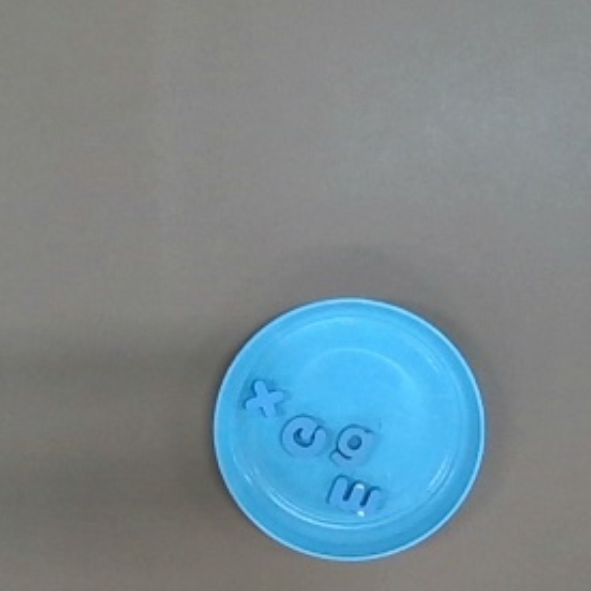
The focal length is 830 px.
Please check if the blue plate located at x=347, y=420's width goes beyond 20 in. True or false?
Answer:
false
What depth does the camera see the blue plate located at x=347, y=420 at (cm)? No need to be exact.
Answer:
62 cm
